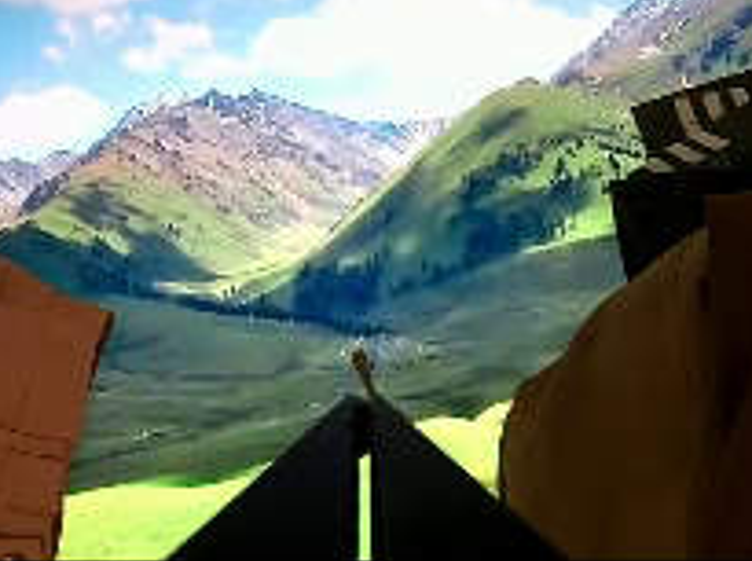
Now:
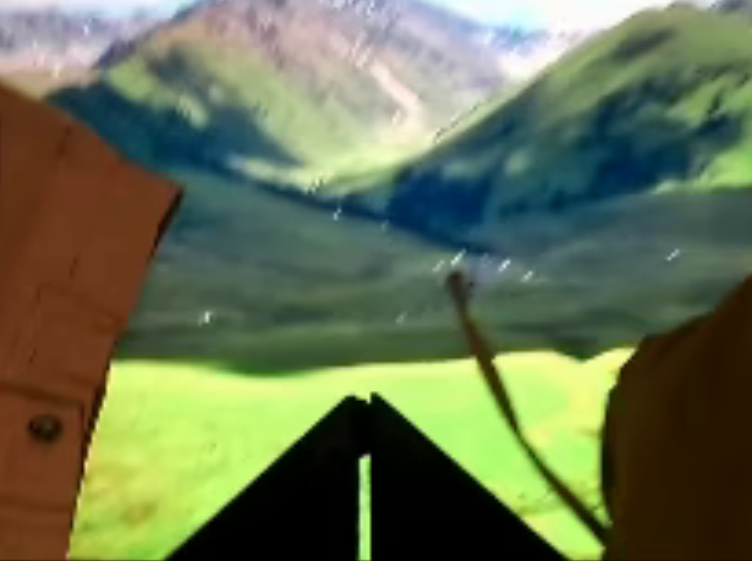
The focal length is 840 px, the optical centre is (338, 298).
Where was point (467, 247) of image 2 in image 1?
[365, 330]
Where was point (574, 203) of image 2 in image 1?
[449, 281]
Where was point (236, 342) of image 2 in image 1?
[175, 451]
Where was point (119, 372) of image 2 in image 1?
[71, 502]
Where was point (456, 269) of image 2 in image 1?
[359, 353]
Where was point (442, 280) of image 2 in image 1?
[347, 365]
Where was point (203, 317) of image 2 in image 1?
[142, 435]
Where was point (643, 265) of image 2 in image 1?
[516, 323]
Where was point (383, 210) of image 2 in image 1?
[290, 308]
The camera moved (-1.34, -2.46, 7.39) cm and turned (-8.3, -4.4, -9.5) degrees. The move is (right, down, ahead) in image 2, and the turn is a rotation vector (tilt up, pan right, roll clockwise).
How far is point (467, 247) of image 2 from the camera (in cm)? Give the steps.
In image 1: (365, 330)
Lens distortion: small
Without the rotation = (365, 330) rotated by (8.3, 4.4, 9.5) degrees = (434, 218)
Shift in x = 434 − 467 = -33 px
Pixels from centre = 434 − 338 = 96 px
Depth = (focal length × move right − pixels from centre × move ahead) ÷ shift = (840 × (-1.34) − 96 × 7.39) ÷ (-33) = (-1125.6 − 709.44) ÷ (-33) = -1835.04 ÷ (-33) = 55.6 cm
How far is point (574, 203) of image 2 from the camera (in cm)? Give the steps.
In image 1: (449, 281)
Lens distortion: small
Without the rotation = (449, 281) rotated by (8.3, 4.4, 9.5) degrees = (529, 182)
Shift in x = 529 − 574 = -45 px
Pixels from centre = 529 − 338 = 191 px
Depth = (focal length × move right − pixels from centre × move ahead) ÷ shift = (840 × (-1.34) − 191 × 7.39) ÷ (-45) = (-1125.6 − 1411.49) ÷ (-45) = -2537.09 ÷ (-45) = 56.4 cm
